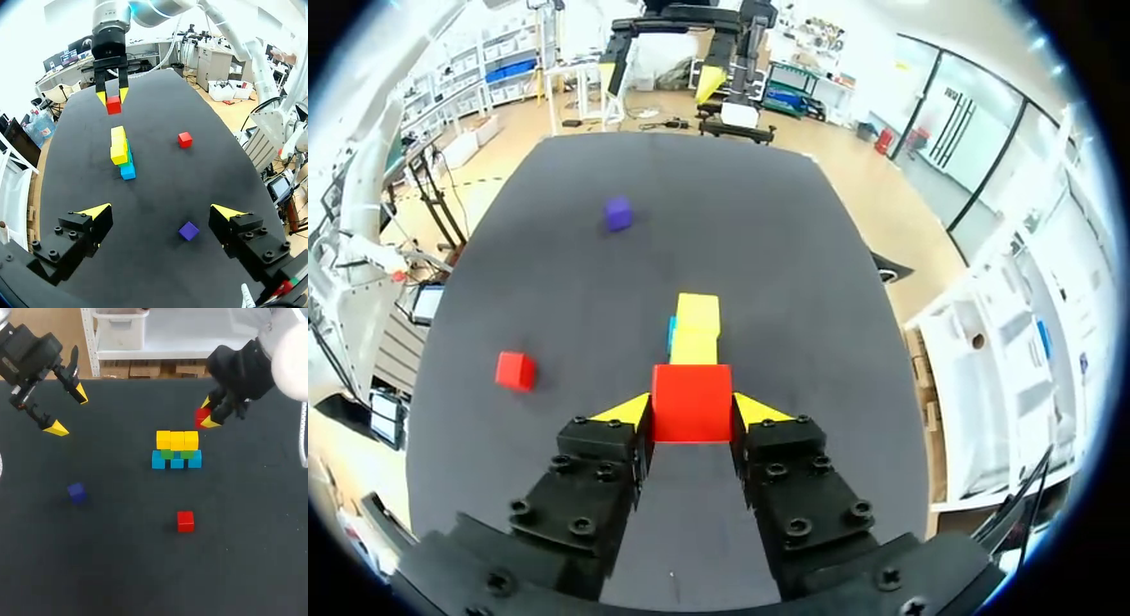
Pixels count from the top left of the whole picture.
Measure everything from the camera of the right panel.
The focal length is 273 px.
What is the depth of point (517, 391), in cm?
22.1
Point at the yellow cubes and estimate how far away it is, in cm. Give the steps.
Pixel: (694, 329)
Endpoints: (673, 327), (719, 330)
Size in the image = √((719 − 673)² + (330 − 327)²) = 46 px
Actual size ≈ 3.2 cm
Depth = focal length × actual size ÷ size in the image = 273 × 3.2 ÷ 46 = 19.0 cm
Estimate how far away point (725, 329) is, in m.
0.298
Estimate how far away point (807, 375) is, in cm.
28.0
